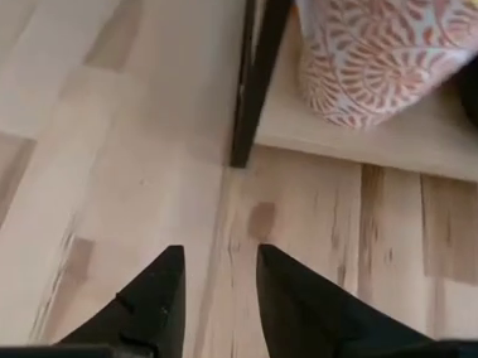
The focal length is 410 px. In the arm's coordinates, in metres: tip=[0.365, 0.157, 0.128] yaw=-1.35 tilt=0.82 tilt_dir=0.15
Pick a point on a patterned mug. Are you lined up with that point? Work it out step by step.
Patterned mug: at (406, 28)
Spot straight below the gripper: (185, 333)
Error right in the image ≈ 0.078 m
Error up in the image ≈ 0.100 m
Image right, in the arm's axes = (cos(yaw), sin(yaw)) = (cos(-1.35), sin(-1.35)) = (0.219, -0.976)
Image up, in the arm's axes = (-sin(yaw), cos(yaw)) = (0.976, 0.219)
Move = error right × image right + error up × image up = 0.078 × (0.219, -0.976) + 0.100 × (0.976, 0.219) = (0.115, -0.054) m
Target = tip + move = (0.365, 0.157) + (0.115, -0.054) = (0.480, 0.103) m
Distance to move = √(0.115² + (-0.054)²) = 0.127 m
Lined up (within 0.02 m)? 0.127 ≥ 0.02, so no
